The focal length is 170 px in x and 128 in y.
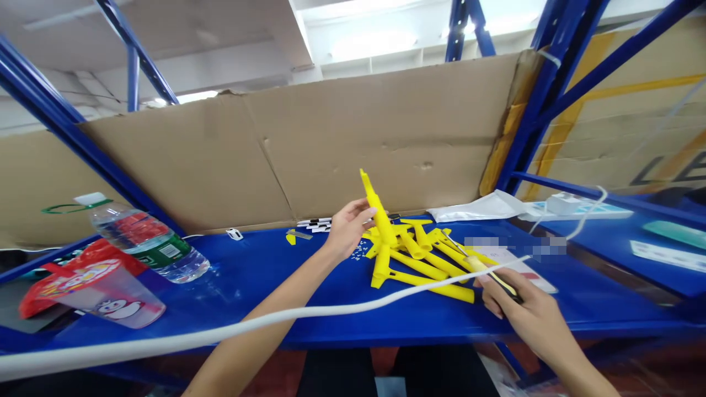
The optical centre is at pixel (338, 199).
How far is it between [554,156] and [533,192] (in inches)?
6.20

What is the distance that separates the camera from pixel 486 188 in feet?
1.84

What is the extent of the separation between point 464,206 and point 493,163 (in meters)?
0.19

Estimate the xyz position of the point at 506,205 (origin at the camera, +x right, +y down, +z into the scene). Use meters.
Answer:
(0.507, 0.026, 0.525)

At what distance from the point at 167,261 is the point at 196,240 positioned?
1.060 ft

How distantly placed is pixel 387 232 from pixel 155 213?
2.434 feet

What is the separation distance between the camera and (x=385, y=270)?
38.5 centimetres

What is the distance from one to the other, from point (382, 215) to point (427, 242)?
0.20 m

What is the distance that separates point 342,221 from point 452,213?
0.43 metres

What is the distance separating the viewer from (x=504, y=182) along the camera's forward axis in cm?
52.2

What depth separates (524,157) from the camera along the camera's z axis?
0.47m

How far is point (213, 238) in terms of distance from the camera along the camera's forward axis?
0.70m

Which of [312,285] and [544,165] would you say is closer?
[312,285]

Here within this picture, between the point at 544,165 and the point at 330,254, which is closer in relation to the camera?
the point at 330,254

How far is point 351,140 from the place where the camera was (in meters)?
0.45

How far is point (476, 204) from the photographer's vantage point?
0.58 metres

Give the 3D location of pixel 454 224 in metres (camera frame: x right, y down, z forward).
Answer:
(0.369, 0.107, 0.554)

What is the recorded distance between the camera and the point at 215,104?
41.2cm

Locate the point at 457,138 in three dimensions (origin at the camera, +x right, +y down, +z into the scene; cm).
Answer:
(31.1, -20.8, 45.4)

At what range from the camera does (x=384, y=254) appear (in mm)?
414
